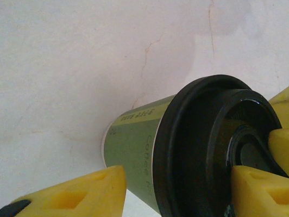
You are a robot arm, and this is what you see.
[request] Please give the horizontal and the vertical move that line up the jaws with the black lid near column 217, row 130.
[reply] right 0.6 inches, then up 0.9 inches
[request] i need the depth for the black lid near column 217, row 130
[reply] 3.4 inches
